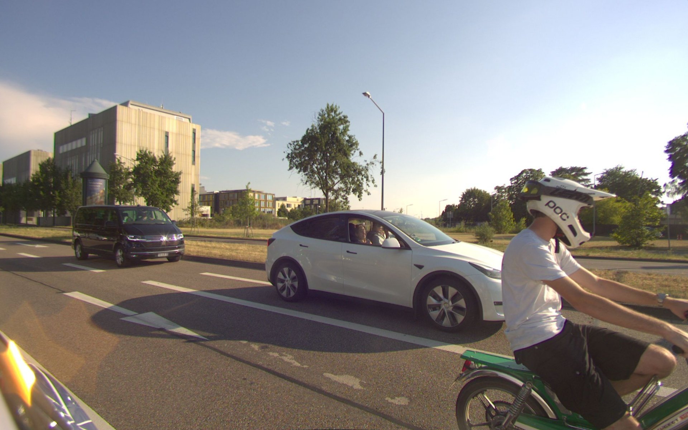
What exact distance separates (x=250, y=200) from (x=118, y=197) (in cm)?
2897

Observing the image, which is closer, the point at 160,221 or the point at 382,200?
the point at 160,221

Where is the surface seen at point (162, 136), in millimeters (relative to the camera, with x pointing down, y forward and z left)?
(-16207, 77497, 38298)

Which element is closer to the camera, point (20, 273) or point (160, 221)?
point (20, 273)

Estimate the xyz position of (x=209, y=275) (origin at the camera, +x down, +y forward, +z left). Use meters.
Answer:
(1.60, 9.58, 3.46)

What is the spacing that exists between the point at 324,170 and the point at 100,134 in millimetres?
67357

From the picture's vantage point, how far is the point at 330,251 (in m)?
5.78

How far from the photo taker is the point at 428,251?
4865mm

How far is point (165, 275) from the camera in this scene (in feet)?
31.3

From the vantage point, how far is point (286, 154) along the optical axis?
2844cm

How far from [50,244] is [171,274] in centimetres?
1734

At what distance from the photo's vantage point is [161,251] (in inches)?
445

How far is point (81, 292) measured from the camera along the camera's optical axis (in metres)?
7.31

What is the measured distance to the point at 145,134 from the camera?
74614mm

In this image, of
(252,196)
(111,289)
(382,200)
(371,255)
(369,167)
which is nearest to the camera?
(371,255)

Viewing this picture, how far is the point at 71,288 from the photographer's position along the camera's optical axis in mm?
7774

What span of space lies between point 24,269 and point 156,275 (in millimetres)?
4804

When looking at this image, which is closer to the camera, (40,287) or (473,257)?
(473,257)

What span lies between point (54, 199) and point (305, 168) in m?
65.4

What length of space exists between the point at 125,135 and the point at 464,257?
81.6m

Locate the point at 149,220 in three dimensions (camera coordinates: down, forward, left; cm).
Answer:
(21, 1233, 651)

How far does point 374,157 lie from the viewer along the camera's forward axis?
28.9 m

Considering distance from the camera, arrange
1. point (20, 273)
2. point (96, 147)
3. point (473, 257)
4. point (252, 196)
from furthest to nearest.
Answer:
1. point (96, 147)
2. point (252, 196)
3. point (20, 273)
4. point (473, 257)
